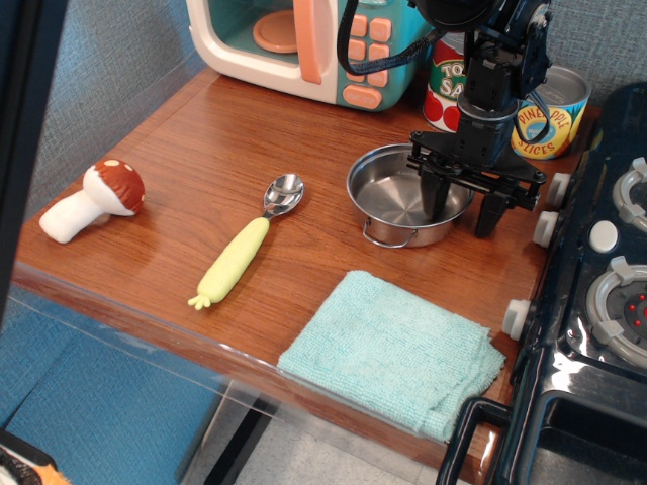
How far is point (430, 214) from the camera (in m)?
0.491
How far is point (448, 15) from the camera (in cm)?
30.6
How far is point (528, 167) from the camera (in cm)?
43.7
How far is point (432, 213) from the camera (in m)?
0.490
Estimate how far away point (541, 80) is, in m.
0.408
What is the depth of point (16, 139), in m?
0.150
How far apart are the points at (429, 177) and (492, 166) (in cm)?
4.9
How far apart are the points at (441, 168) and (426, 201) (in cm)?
3.2
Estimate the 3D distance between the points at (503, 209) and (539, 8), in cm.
14.4
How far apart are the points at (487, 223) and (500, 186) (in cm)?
3.3
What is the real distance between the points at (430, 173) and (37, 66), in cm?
34.9
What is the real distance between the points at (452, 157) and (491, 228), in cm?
6.4
